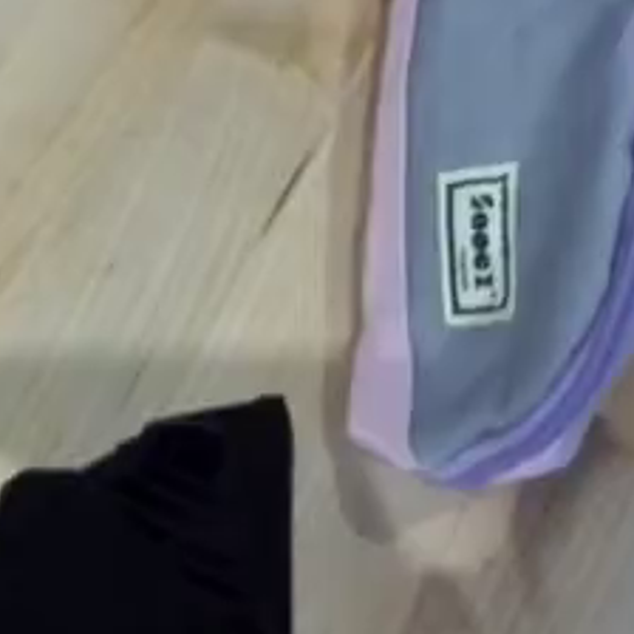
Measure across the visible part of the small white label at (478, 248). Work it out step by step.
Physical size ≈ 4.0 cm
Edges: (478, 168), (478, 324)
Apparent size = 324 - 168 = 156 px
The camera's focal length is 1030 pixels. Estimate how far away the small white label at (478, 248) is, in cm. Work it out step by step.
Distance = focal length × physical size / apparent size = 1030 × 4.0 / 156 = 26.4 cm
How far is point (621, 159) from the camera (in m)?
0.230
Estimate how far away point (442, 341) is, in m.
0.261
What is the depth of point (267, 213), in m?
0.311
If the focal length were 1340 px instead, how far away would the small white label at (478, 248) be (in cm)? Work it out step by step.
Distance = focal length × physical size / apparent size = 1340 × 4.0 / 156 = 34.4 cm
